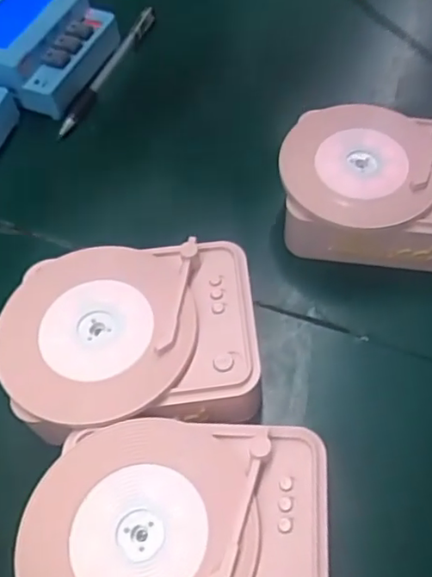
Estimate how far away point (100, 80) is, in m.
0.47
